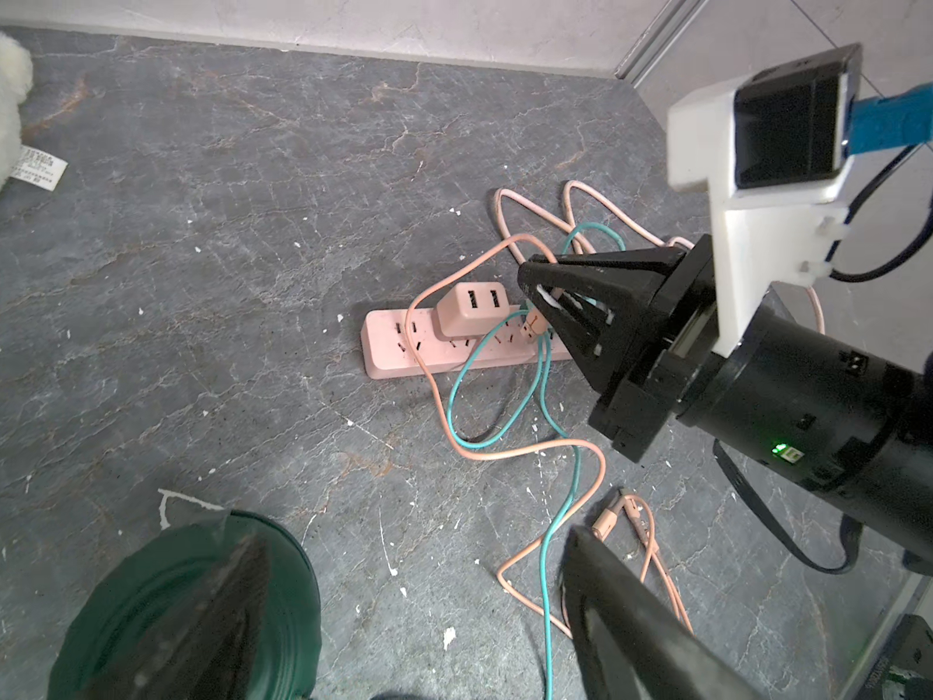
Relative to the jaws, the side-to-side position of the pink power strip is 0.08 m to the right.
The approach-axis offset between the TCP and the pink power strip is 0.22 m.
